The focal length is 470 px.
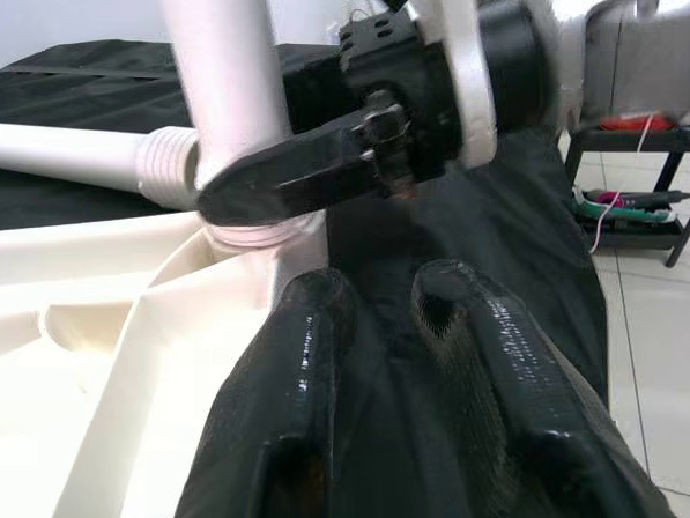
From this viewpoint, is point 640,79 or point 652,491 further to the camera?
point 640,79

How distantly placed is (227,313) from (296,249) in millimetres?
34

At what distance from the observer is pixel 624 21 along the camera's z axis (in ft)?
0.446

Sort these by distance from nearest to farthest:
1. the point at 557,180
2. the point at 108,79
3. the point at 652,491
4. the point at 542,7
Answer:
1. the point at 652,491
2. the point at 542,7
3. the point at 557,180
4. the point at 108,79

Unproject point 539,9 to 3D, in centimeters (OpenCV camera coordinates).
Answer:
(5.8, -7.5, 13.8)

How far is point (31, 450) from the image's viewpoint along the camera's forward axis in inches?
5.74

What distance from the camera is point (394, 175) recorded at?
14.6 cm

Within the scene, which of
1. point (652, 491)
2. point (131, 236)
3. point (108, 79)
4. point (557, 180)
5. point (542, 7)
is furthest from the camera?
point (108, 79)

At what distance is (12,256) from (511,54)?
0.204 metres

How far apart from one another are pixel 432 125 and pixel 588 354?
0.127m

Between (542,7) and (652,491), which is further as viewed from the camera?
(542,7)

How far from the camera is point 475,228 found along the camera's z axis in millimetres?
246

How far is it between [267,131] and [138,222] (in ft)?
0.248

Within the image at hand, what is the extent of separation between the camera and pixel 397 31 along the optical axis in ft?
0.459

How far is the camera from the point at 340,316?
8.5 cm

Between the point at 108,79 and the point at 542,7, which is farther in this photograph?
the point at 108,79

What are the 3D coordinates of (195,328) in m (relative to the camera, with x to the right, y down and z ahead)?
(-0.054, 0.025, 0.166)

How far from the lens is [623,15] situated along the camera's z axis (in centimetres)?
13.5

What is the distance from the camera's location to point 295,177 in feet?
0.454

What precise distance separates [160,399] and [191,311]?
0.102 ft

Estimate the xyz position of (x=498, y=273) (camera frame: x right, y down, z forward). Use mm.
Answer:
(72, 7, 219)

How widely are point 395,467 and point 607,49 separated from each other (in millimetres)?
147

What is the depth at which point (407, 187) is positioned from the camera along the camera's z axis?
15.2 centimetres
